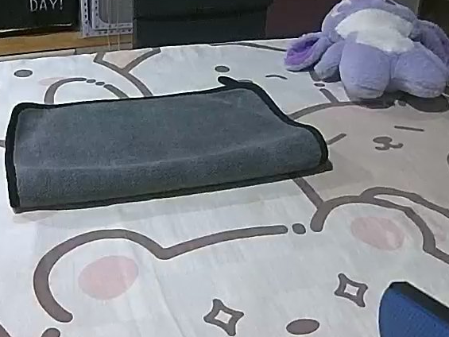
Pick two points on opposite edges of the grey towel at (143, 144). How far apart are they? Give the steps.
Actual size ≈ 30.6 cm
Edges: (5, 162), (307, 124)
Size in pixels = √((307 - 5)² + (162 - 124)²) = 304 px
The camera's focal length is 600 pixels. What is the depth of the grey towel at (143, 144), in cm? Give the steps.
Depth = focal length · actual size / size in pixels = 600 · 30.6 / 304 = 60.4 cm
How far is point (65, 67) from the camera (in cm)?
77.5
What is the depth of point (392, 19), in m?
0.762
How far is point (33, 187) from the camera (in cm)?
49.4
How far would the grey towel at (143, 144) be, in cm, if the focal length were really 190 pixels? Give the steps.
Depth = focal length · actual size / size in pixels = 190 · 30.6 / 304 = 19.1 cm
